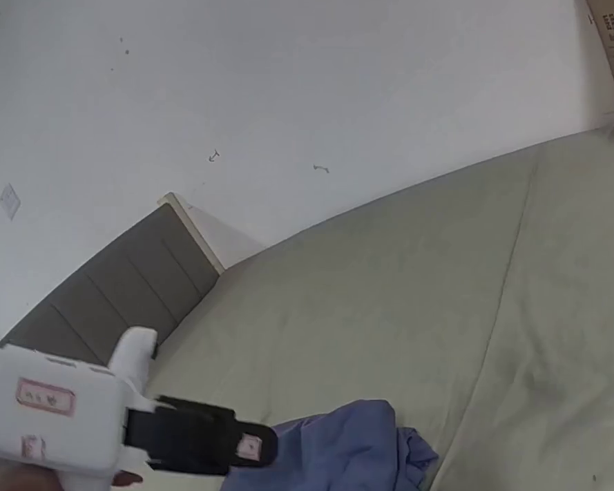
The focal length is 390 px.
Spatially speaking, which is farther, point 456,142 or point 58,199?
point 58,199

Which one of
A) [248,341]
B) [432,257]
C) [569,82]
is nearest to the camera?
[432,257]

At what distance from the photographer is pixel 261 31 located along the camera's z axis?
1151 mm

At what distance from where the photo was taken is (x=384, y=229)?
3.056ft

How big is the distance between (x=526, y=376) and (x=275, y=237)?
121.2 centimetres

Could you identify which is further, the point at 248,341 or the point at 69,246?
the point at 69,246

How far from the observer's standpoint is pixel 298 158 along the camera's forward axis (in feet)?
4.28

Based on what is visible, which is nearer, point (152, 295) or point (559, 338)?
point (559, 338)

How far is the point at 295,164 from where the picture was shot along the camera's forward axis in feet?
4.32

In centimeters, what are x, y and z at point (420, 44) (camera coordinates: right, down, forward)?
(29.0, -58.7, 101.7)

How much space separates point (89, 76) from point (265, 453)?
1.69 metres

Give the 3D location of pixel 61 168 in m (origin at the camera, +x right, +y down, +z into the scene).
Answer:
(-1.175, -0.422, 1.685)

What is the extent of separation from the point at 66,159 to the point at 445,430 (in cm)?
193.0

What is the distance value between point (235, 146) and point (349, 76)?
462mm

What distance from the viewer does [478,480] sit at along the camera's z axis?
257mm

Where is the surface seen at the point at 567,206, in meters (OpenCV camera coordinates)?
(0.439, -0.090, 0.581)

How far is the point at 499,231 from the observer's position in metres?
0.62

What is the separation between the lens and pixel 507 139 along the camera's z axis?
3.408 feet

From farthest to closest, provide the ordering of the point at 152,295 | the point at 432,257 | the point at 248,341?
the point at 152,295 > the point at 248,341 > the point at 432,257

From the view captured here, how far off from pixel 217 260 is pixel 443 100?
1.04 meters

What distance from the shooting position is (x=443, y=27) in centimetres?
97.4

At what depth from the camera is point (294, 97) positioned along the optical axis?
121.7 cm

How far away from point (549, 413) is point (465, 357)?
0.435 ft
